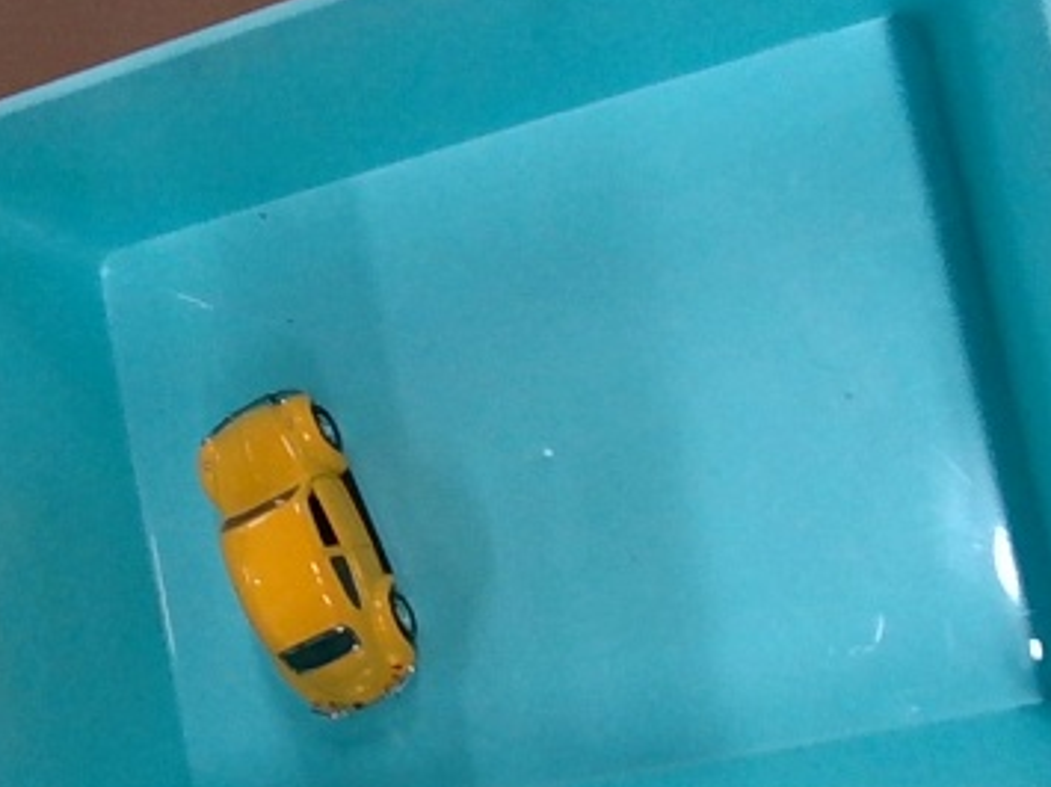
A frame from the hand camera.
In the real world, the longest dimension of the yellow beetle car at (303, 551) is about 10.6 centimeters.
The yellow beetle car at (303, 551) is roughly 4.8 centimeters across.
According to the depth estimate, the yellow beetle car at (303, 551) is 35.6 centimeters from the camera.
